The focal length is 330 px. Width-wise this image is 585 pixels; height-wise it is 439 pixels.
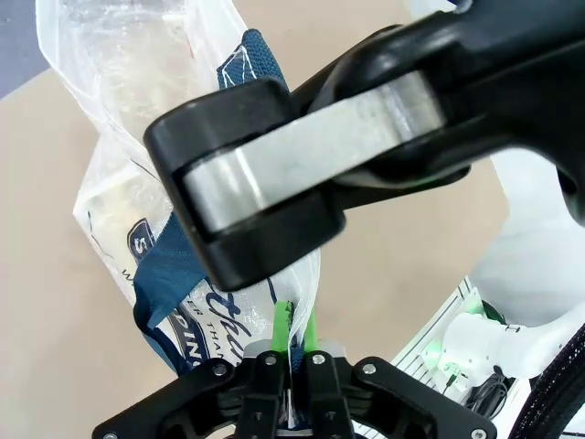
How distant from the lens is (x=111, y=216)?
318mm

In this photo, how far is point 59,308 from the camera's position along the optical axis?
0.978ft

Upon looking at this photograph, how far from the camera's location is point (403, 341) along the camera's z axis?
0.493 meters

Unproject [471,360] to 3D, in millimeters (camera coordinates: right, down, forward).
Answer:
(393, 283, 645)

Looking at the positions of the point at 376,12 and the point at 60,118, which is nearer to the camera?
the point at 60,118

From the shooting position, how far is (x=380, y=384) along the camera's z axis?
9.4 centimetres

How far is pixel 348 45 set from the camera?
0.479 m

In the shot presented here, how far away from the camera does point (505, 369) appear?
56.9cm

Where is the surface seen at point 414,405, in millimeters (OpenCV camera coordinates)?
(34, 49, 83)

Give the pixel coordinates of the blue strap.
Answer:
(169, 265)

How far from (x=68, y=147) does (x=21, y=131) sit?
0.073 m

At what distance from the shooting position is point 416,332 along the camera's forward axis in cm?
50.6

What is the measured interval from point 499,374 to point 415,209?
1.428ft

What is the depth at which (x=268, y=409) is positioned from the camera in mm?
81

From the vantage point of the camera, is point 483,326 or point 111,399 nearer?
point 111,399

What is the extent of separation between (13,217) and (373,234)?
18.88 inches

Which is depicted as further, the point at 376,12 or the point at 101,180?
the point at 376,12

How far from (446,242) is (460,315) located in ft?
1.018
